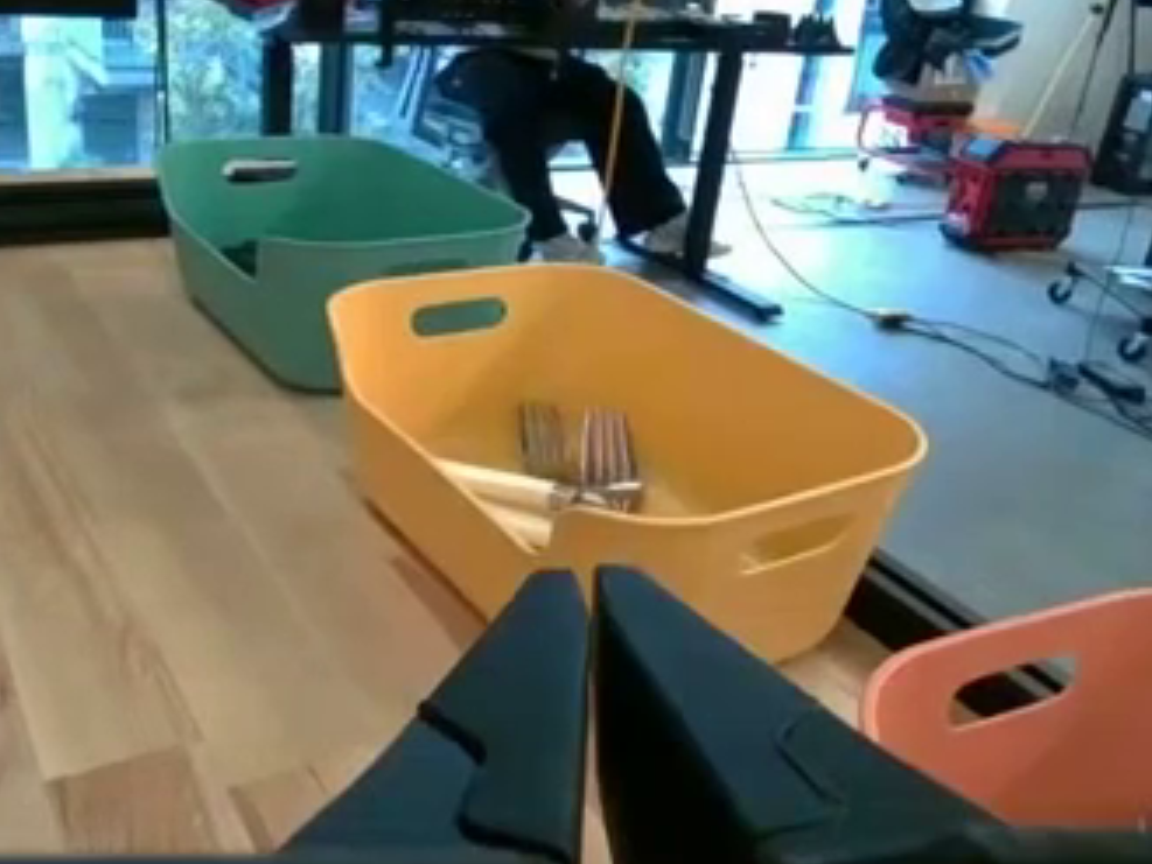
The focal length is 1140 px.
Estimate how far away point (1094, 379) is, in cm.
297.9
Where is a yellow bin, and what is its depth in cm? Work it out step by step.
Pixel: (782, 456)
Opposite edges: (352, 411), (899, 497)
Apparent size = √((899 − 352)² + (497 − 411)²) = 554 px
True size ≈ 18.9 cm
Depth = focal length × true size ÷ apparent size = 1140 × 18.9 ÷ 554 = 38.9 cm
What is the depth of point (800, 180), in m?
4.257
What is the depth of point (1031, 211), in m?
3.990
